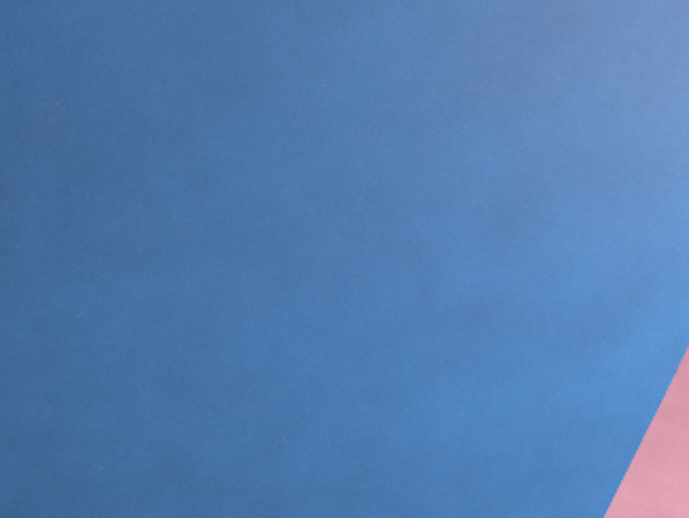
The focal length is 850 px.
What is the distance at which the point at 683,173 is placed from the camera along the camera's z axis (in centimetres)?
35.9

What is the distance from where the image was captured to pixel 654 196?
1.186 ft

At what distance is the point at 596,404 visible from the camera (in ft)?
1.436

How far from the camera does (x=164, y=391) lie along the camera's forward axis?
1.117 feet

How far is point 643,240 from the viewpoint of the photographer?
1.232 ft

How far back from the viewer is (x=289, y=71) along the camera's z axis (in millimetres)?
275

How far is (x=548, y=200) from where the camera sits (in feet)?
1.130

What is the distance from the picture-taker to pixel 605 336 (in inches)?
16.02

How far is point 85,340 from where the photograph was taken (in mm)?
312
